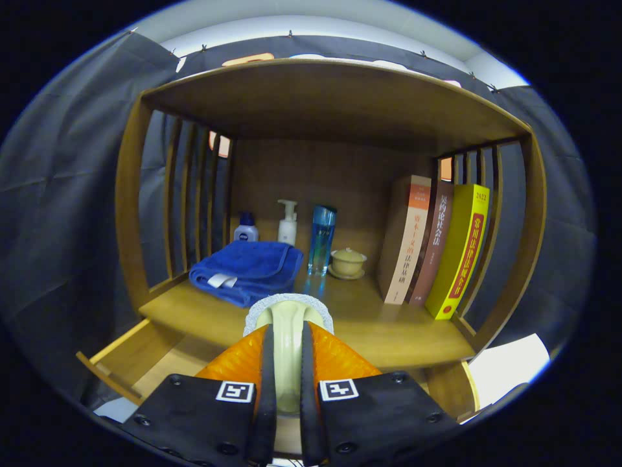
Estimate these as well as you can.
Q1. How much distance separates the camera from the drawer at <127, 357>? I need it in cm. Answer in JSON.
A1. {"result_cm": 17.2}

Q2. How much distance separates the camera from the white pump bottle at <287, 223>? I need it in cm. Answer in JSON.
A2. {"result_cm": 51.6}

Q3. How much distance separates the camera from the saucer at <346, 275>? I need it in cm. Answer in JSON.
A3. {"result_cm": 47.8}

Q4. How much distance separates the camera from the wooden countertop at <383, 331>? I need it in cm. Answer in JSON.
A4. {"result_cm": 28.8}

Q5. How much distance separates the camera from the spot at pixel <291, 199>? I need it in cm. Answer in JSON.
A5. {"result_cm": 54.0}

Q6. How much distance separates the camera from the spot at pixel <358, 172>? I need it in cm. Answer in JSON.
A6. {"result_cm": 51.2}

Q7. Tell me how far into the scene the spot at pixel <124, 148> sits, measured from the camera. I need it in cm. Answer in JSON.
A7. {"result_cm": 17.9}

